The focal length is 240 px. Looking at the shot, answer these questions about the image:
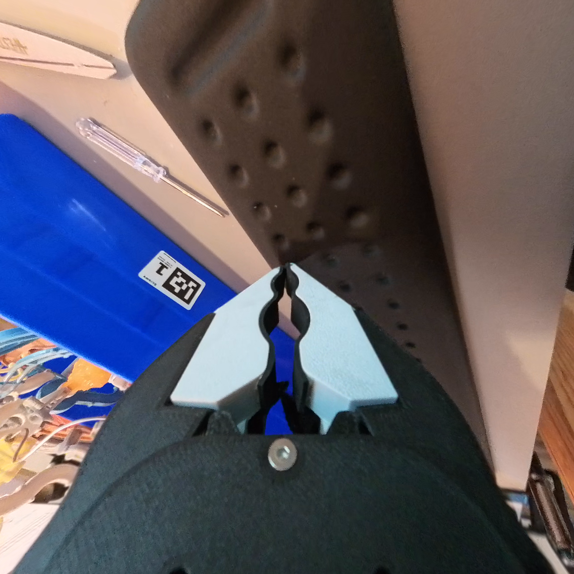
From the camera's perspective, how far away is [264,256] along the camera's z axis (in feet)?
0.53

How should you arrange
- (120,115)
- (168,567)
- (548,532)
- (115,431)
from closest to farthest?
(168,567) → (115,431) → (120,115) → (548,532)

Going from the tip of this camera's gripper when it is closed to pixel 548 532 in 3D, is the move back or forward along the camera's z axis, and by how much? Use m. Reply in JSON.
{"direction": "forward", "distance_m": 0.266}

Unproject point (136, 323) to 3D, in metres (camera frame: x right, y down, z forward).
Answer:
(-0.087, 0.021, 0.140)

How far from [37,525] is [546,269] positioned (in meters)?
0.66

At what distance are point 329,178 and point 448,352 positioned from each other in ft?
0.49

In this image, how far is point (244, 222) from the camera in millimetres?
146

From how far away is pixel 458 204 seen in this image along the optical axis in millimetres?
129

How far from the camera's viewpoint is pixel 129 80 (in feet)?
0.40

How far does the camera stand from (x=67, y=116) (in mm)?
141

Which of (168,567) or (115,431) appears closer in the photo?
(168,567)

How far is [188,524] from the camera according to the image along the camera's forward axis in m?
0.04

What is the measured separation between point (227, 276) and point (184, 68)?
132mm

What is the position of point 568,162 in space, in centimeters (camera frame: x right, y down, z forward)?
(12.6, -5.6, 10.8)

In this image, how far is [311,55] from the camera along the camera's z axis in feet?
0.28

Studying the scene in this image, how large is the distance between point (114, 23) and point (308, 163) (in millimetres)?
108

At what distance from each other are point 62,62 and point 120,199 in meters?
0.07

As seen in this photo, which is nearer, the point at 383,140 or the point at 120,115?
the point at 383,140

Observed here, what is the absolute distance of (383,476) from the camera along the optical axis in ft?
0.15

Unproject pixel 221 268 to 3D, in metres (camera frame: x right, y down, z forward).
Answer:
(-0.055, -0.015, 0.200)

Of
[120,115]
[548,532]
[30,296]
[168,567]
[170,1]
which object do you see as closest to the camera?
[168,567]

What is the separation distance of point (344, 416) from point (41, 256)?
15.7cm

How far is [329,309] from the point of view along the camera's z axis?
0.09m

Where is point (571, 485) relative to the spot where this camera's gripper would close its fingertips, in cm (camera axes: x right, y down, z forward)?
(62.3, 45.0, 37.6)

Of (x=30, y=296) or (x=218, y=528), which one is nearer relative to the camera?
(x=218, y=528)

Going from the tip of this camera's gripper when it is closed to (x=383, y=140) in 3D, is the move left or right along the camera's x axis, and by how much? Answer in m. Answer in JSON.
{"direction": "right", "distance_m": 0.039}

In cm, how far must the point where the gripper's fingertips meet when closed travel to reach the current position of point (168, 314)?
8.5
